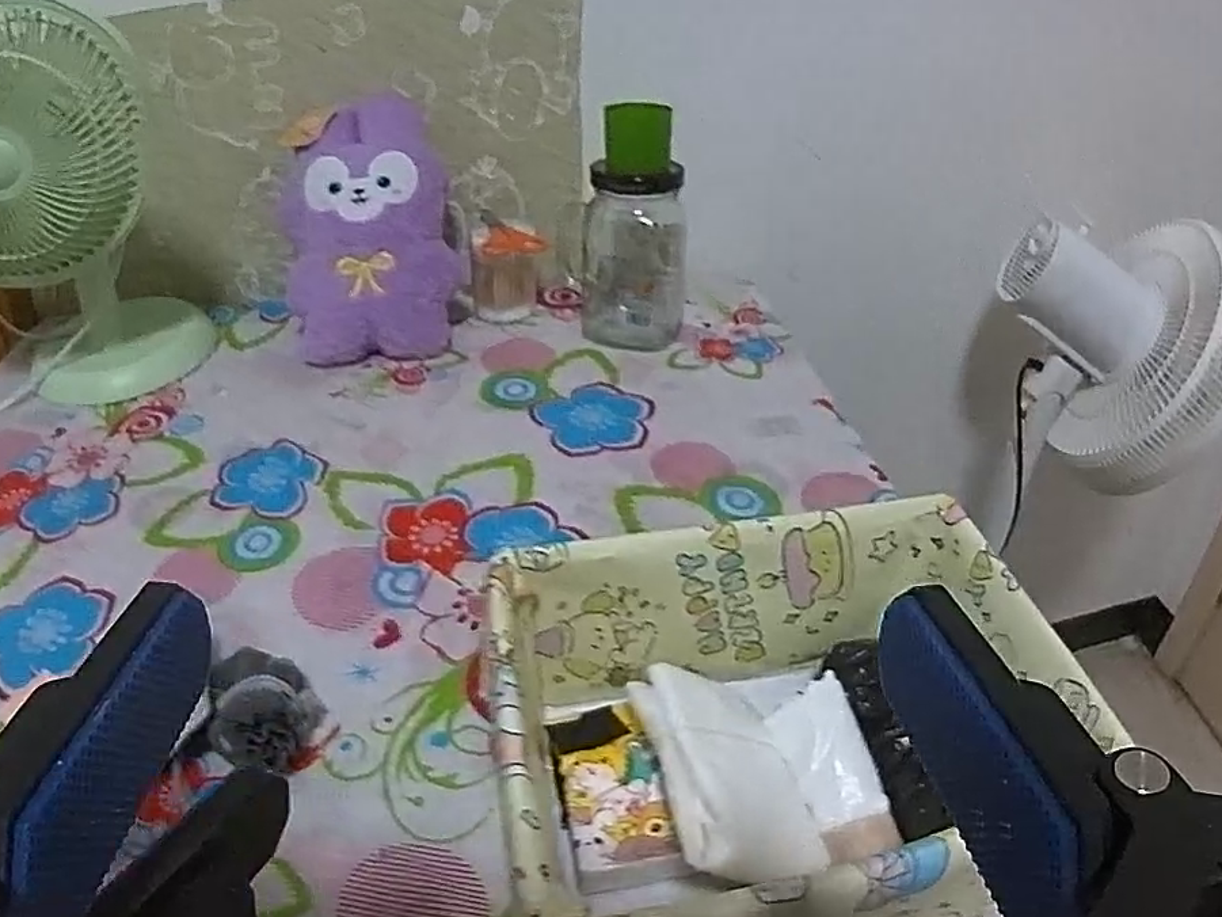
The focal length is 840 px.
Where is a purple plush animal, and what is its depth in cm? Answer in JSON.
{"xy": [368, 250], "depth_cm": 62.0}
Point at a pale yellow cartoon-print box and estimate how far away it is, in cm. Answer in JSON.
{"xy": [741, 582], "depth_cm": 31.4}
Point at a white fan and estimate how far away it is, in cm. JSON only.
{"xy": [1148, 352], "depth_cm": 62.3}
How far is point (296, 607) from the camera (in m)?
0.405
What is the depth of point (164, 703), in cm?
9.3
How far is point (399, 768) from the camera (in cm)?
31.9
